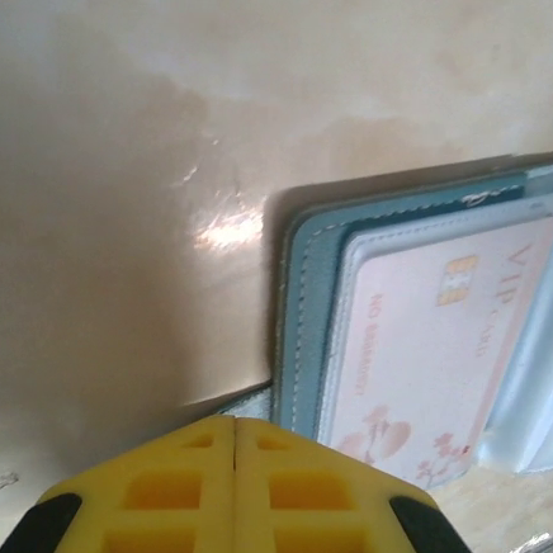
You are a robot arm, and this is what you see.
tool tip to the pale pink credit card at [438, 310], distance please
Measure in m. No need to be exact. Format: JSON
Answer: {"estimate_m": 0.05}
